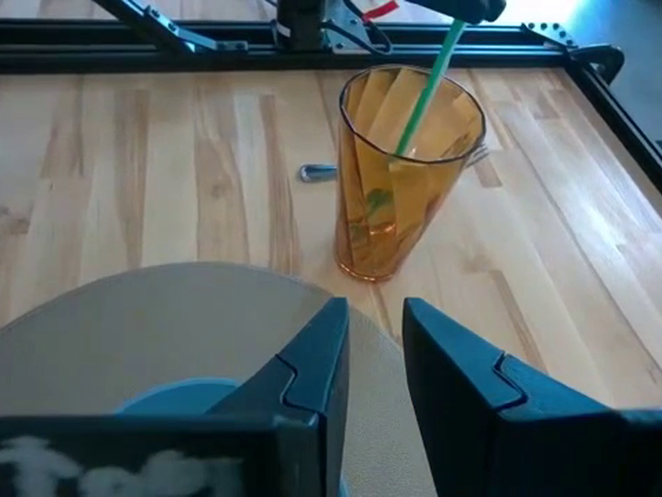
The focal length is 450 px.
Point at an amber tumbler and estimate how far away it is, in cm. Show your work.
Pixel: (395, 187)
Edges: (338, 172), (458, 176)
Apparent span = √((458 - 338)² + (176 - 172)²) = 120 px
Physical span ≈ 7.6 cm
Distance from the camera = focal length × physical span / apparent span = 450 × 7.6 / 120 = 28.5 cm
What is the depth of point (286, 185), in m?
0.431
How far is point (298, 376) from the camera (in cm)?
6.8
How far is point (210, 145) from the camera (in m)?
0.450
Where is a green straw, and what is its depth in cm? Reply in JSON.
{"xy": [435, 83], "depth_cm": 28.4}
